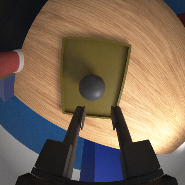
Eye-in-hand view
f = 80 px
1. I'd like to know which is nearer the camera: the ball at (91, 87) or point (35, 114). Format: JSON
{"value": "ball at (91, 87)"}
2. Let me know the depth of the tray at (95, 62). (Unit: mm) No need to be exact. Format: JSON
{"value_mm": 217}
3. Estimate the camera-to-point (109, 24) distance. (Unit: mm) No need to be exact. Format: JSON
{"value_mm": 174}
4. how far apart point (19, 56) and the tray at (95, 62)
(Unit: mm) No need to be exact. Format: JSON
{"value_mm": 264}
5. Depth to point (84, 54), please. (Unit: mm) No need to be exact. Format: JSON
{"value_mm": 209}
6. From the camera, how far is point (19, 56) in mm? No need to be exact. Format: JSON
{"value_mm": 194}
